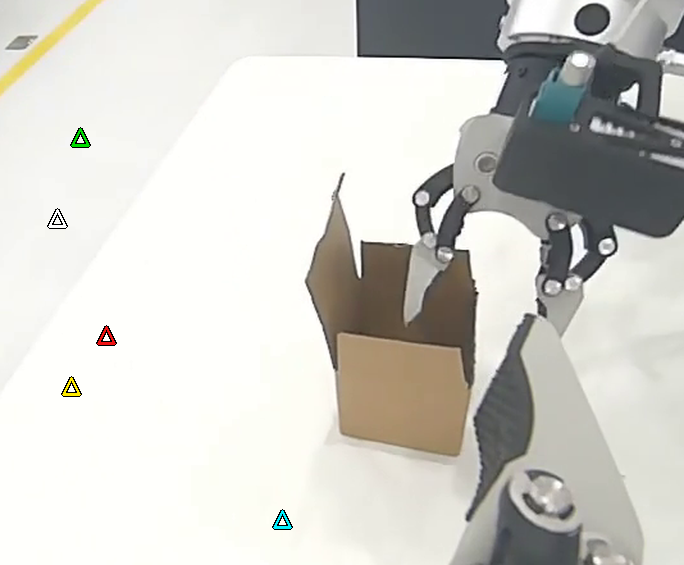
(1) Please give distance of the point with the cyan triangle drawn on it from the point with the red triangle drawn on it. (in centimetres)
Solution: 23.1
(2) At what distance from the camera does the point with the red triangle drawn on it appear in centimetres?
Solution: 52.3
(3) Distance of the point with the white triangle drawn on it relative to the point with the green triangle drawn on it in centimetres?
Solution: 40.5
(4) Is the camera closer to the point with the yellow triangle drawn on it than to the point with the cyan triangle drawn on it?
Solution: no
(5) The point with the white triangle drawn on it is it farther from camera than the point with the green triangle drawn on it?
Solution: no
